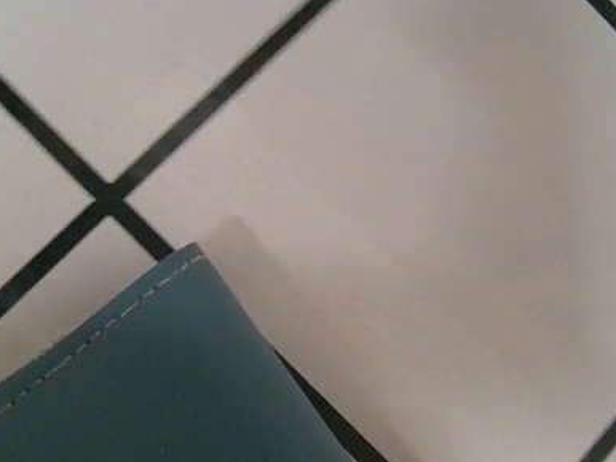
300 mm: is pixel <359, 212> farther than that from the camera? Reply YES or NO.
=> NO
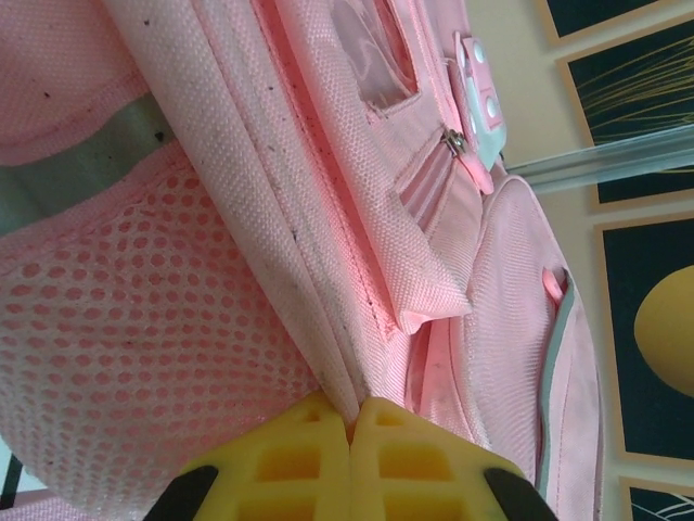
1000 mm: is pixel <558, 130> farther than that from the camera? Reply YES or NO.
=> NO
